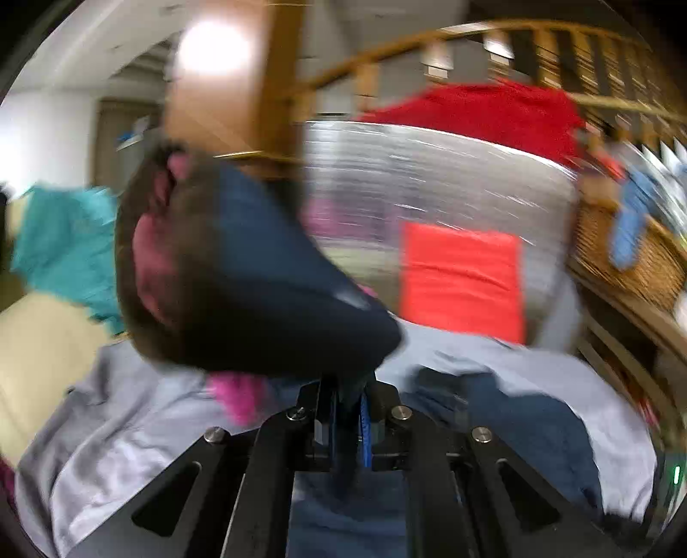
Q: How far into the scene is the surface at (x=510, y=250), counting from the camera?
A: approximately 77.8 centimetres
Q: How far into the scene is the surface at (x=297, y=84), counting from the camera?
A: approximately 80.4 centimetres
Q: How far into the scene is the surface at (x=387, y=247), counting from the camera?
A: approximately 93.1 centimetres
Q: How far into the scene is the surface at (x=358, y=212), counting from the camera?
A: approximately 89.7 centimetres
